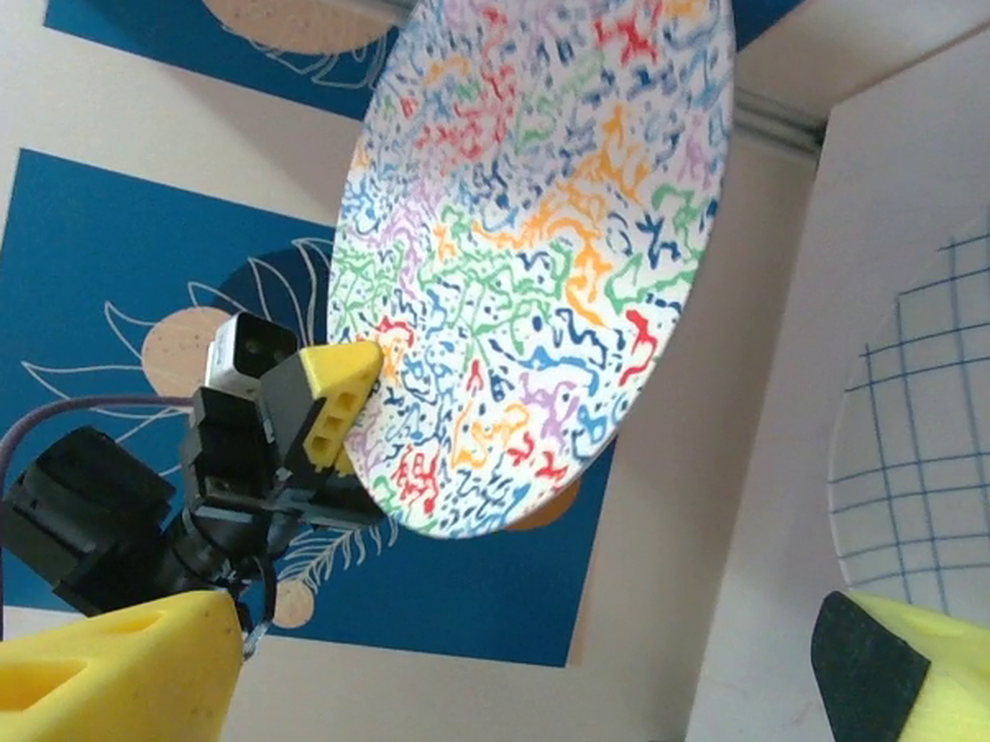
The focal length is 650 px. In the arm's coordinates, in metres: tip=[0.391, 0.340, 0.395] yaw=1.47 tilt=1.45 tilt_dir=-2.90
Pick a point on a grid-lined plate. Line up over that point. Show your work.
Grid-lined plate: pixel (961, 445)
Spot straight below the gripper: right of the picture
Offset right in the picture ≈ -0.038 m
Offset up in the picture ≈ 0.110 m
Picture right, in the arm's axes = (cos(yaw), sin(yaw)) = (cos(1.47), sin(1.47)) = (0.101, 0.995)
Picture up, in the arm's axes = (-sin(yaw), cos(yaw)) = (-0.995, 0.101)
Move = offset right × picture right + offset up × picture up = -0.038 × (0.101, 0.995) + 0.110 × (-0.995, 0.101) = (-0.113, -0.027) m
New position = tip + move = (0.391, 0.340) + (-0.113, -0.027) = (0.278, 0.313) m
Distance to move = √((-0.113)² + (-0.027)²) = 0.116 m
Lined up to begin with (within 0.02 m)? 0.116 ≥ 0.02, so no
